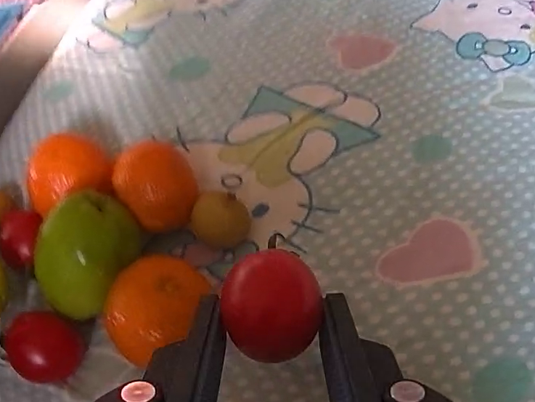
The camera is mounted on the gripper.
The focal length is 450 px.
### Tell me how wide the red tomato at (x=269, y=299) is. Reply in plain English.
The breadth of the red tomato at (x=269, y=299) is about 25 mm.

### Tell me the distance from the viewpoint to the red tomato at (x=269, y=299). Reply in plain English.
Looking through the camera, the red tomato at (x=269, y=299) is about 105 mm away.

